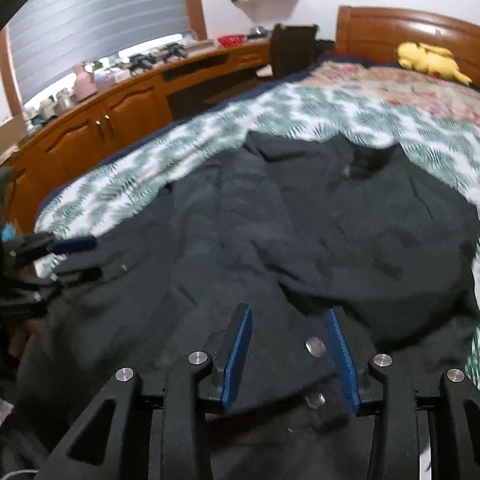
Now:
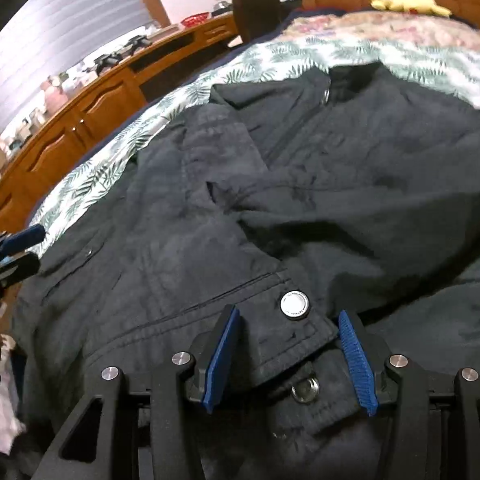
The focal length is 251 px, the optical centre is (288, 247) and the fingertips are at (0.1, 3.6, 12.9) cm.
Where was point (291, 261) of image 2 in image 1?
[313, 317]
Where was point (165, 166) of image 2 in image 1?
[205, 208]
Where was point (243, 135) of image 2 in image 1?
[276, 197]
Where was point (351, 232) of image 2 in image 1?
[353, 302]
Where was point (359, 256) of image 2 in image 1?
[356, 321]
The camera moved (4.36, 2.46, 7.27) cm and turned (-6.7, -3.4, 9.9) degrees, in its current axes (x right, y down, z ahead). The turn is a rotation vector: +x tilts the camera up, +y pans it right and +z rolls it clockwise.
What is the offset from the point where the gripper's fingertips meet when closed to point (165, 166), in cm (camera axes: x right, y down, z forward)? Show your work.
In image 1: (205, 208)
Lens distortion: too large to triangulate
Estimated depth ≈ 28.2 cm
Right of the camera ≈ -15.7 cm
Down from the camera ≈ -10.3 cm
From the fingertips = (right, down, depth) - fingertips = (-15.7, -10.3, 28.2) - (0.1, 3.6, 12.9) = (-15.8, -13.9, 15.3) cm
Between the fingers? no
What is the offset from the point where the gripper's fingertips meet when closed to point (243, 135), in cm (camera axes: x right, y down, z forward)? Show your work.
In image 1: (276, 197)
Lens distortion: too large to triangulate
Estimated depth ≈ 28.9 cm
Right of the camera ≈ -5.6 cm
Down from the camera ≈ -14.1 cm
From the fingertips = (right, down, depth) - fingertips = (-5.6, -14.1, 28.9) - (0.1, 3.6, 12.9) = (-5.7, -17.7, 16.0) cm
Between the fingers? no
